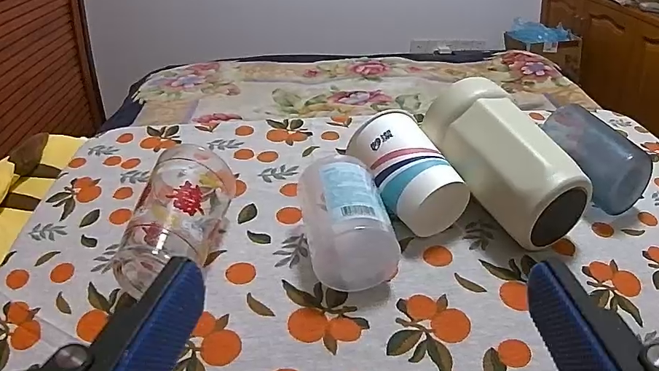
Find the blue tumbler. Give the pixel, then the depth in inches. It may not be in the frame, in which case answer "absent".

x=598, y=156, 13.5 in

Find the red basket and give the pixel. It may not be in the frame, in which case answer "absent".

absent

